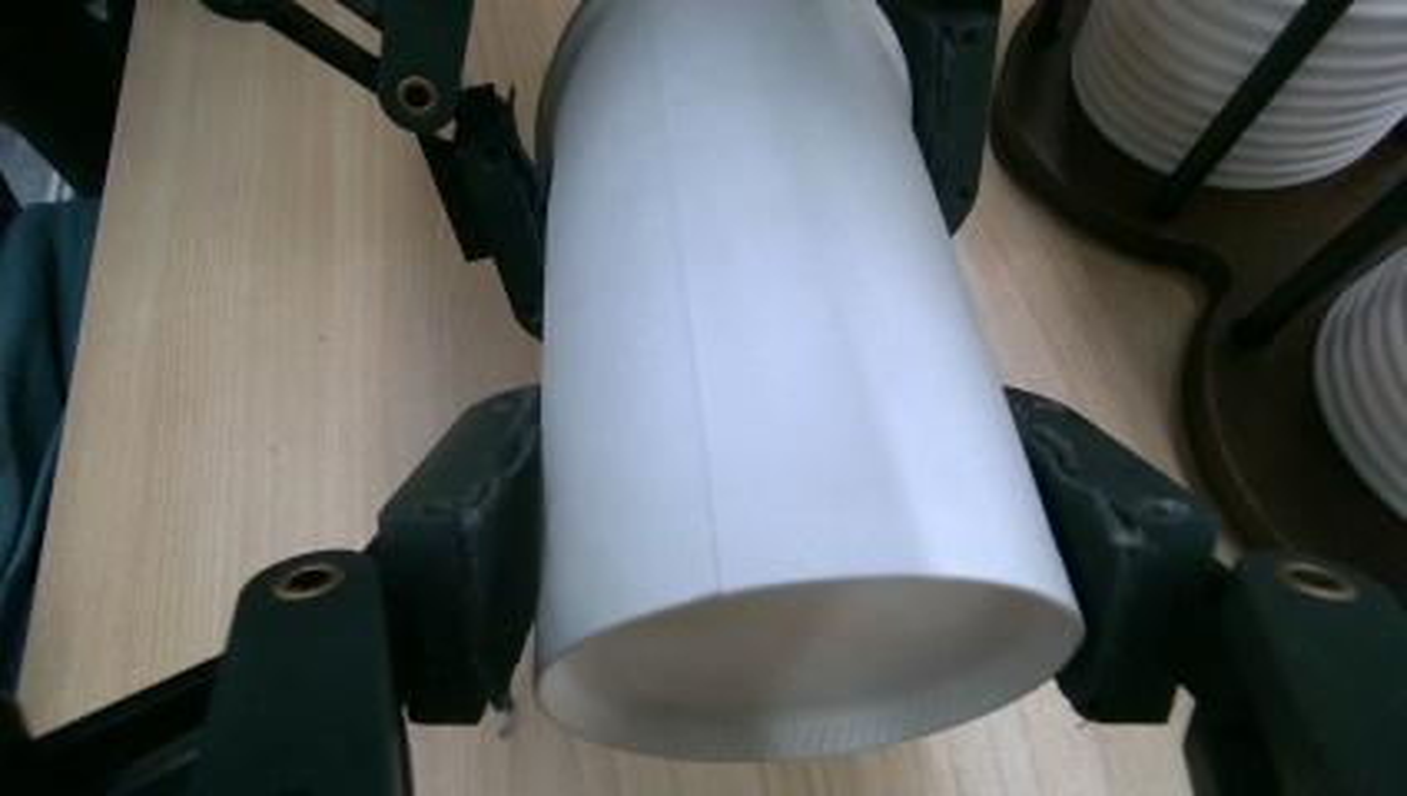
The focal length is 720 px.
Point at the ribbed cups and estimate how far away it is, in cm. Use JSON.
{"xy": [1226, 84], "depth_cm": 15.4}
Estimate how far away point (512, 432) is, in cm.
8.0
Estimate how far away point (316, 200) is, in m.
0.225
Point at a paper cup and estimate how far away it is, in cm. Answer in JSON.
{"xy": [781, 363], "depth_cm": 6.8}
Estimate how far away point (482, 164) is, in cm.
11.1
